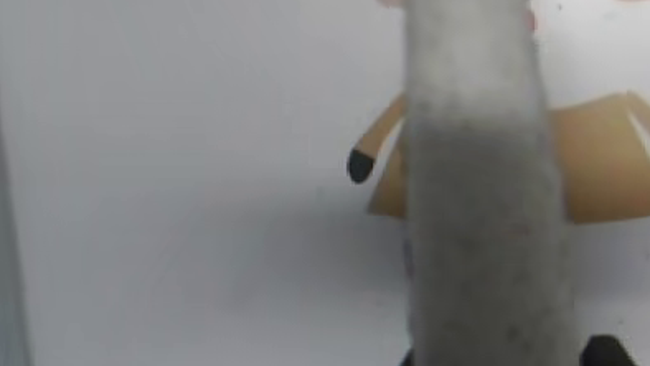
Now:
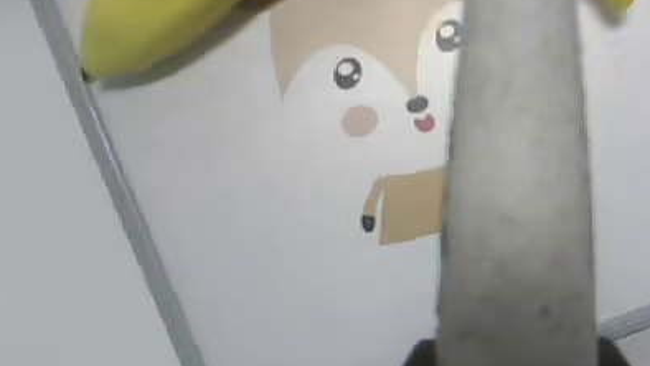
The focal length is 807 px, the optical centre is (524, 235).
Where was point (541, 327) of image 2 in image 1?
moved
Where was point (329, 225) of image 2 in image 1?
[292, 147]
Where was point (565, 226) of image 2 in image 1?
moved
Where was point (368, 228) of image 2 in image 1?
[358, 177]
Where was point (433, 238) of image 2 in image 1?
hidden
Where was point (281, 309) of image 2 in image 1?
[170, 257]
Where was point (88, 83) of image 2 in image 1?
out of view
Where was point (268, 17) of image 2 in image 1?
out of view
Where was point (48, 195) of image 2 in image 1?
out of view
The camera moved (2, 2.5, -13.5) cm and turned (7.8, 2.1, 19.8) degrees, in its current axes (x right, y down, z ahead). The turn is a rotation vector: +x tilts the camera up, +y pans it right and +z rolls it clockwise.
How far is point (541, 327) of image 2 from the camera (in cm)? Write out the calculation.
Match in image 1: it moved, so can't triangulate
Depth ≈ 8.6 cm
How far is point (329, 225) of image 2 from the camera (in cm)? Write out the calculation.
Match in image 1: (292, 147)
Lens distortion: small
With the camera's turn undone = (292, 147) rotated by (-7.8, -2.1, -19.8) degrees = (262, 345)
Parallax in y = 345 - 225 = 120 px
Pixels from centre = 345 - 235 = 110 px
Depth = (focal length * move down - pixels from centre * move ahead) / parallax = (807 * 2.5 - 110 * (-13.5)) / 120 = (2017.5 - (-1485)) / 120 = 3502.5 / 120 = 29.2 cm
